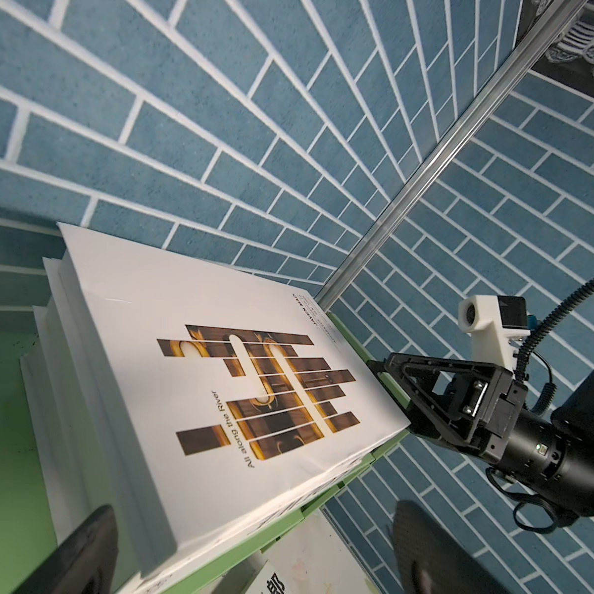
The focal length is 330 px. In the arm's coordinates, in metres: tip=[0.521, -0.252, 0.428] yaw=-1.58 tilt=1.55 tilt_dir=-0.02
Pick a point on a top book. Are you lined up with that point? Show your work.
Top book: pixel (238, 405)
Where the gripper would land if lowered vertically: (198, 571)
Error right in the picture ≈ 0.012 m
Error up in the picture ≈ 0.080 m
Picture right, in the arm's axes = (cos(yaw), sin(yaw)) = (cos(-1.58), sin(-1.58)) = (-0.009, -1.000)
Picture up, in the arm's axes = (-sin(yaw), cos(yaw)) = (1.000, -0.009)
Move = error right × picture right + error up × picture up = 0.012 × (-0.009, -1.000) + 0.080 × (1.000, -0.009) = (0.080, -0.013) m
Goal = tip + move = (0.521, -0.252) + (0.080, -0.013) = (0.601, -0.265) m
Length of the move = √(0.080² + (-0.013)²) = 0.081 m
Lined up (within 0.02 m)? 0.081 ≥ 0.02, so no
